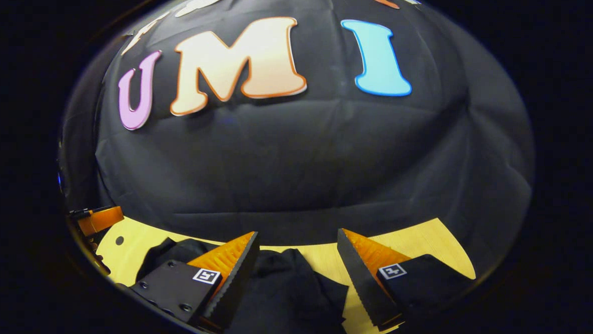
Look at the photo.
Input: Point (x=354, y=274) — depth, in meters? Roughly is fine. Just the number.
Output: 0.09
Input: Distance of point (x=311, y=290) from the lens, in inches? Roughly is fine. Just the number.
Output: 8
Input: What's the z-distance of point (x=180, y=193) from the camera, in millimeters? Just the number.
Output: 448
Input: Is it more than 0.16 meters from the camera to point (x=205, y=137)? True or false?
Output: true
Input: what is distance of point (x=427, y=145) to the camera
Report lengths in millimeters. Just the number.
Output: 403
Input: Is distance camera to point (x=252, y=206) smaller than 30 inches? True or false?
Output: true
